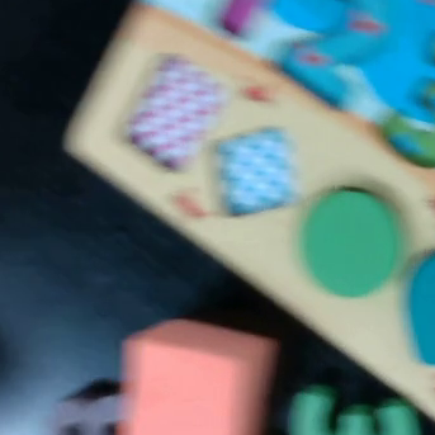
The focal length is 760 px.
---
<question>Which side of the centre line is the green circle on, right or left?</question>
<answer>right</answer>
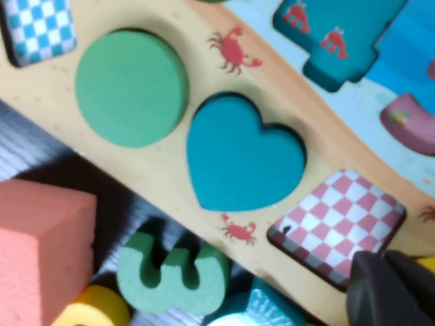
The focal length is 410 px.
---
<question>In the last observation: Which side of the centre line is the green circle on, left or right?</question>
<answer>left</answer>
